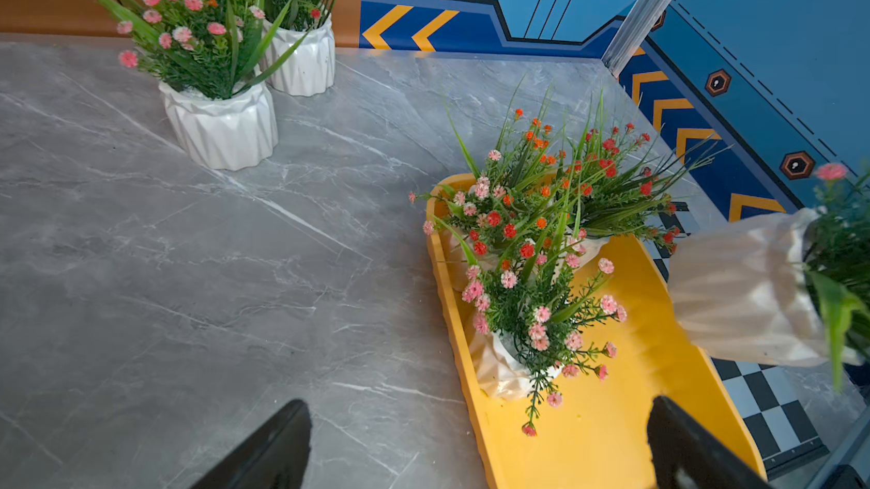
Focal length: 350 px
Left/right offset of the white faceted pot seen at (225,131) with respect to the end effector (millimeters)? A rough figure will do. Format: JSON Count left as positive. -> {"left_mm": 242}
What distance separates the potted gypsophila seen at (190,17) from the camera (millimeters)? A rough figure will do. Format: JSON -> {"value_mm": 257}
Tell me whether the potted gypsophila seen at (190,17) is left or right of the end effector. Format: JSON -> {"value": "left"}
